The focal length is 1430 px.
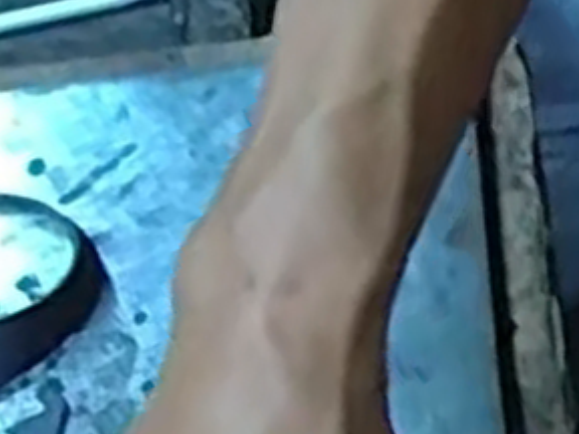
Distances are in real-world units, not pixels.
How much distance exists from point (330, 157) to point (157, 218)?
20.0cm

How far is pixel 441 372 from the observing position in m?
0.46

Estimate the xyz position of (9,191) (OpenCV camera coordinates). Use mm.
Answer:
(-100, -10, 537)

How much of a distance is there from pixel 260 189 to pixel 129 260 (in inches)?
7.10

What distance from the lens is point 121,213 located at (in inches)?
20.58

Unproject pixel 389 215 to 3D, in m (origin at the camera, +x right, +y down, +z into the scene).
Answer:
(0.023, 0.000, 0.330)

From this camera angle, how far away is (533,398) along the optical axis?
457mm

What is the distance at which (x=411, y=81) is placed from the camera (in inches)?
13.26

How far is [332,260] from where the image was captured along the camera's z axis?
325 millimetres

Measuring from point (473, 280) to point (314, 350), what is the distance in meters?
0.17

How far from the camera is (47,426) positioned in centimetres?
47.7

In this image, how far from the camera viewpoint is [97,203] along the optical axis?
52.8 centimetres

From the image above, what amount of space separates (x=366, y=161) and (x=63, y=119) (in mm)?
245

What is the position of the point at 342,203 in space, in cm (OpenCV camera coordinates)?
(1.2, -0.3, 32.7)

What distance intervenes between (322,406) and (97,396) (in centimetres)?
17.6

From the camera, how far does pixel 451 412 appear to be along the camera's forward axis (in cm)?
45.2

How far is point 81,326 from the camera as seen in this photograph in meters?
0.49
